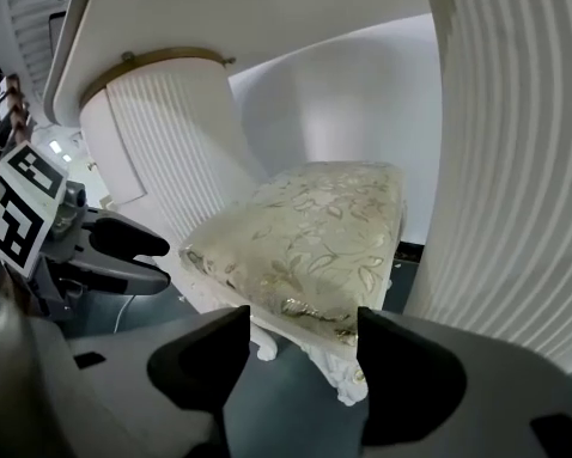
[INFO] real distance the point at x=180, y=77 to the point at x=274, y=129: 37.0 cm
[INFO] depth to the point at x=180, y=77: 25.1 cm
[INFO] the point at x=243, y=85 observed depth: 51.4 cm
